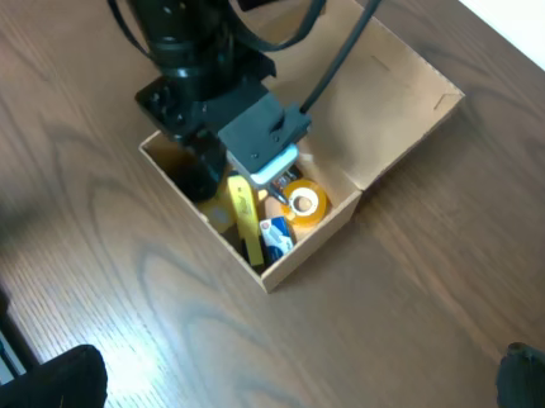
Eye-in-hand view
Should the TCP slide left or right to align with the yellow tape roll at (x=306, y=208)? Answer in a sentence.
In the photo, the yellow tape roll at (x=306, y=208) is found to the right of the gripper.
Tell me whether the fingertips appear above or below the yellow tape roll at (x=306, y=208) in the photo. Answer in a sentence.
In the photo, the fingertips are below the yellow tape roll at (x=306, y=208).
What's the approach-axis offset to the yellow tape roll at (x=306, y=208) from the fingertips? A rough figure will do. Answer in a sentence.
The yellow tape roll at (x=306, y=208) lies ahead of the gripper tips, along the gripper axis, by 39 centimeters.
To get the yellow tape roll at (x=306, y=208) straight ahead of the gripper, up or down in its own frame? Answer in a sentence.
In the gripper's frame, pointing straight at the yellow tape roll at (x=306, y=208) requires the gripper to move down.
